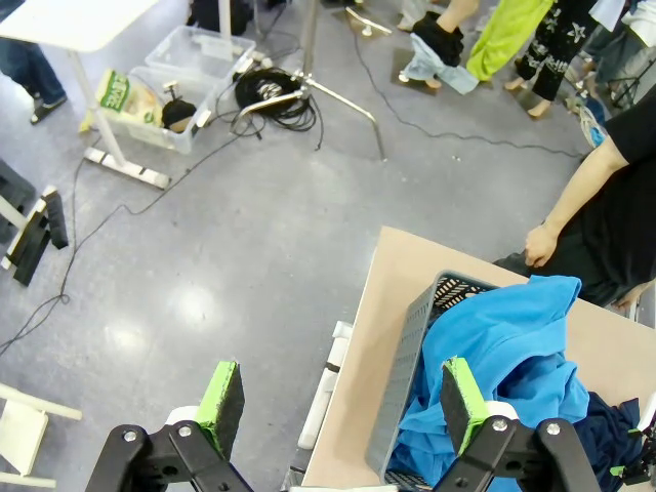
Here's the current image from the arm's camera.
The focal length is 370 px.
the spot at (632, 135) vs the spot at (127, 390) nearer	spot at (632, 135)
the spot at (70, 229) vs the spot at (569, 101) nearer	spot at (70, 229)
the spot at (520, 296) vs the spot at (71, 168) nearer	spot at (520, 296)
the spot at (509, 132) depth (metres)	2.01
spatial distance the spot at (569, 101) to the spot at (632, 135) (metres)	2.29
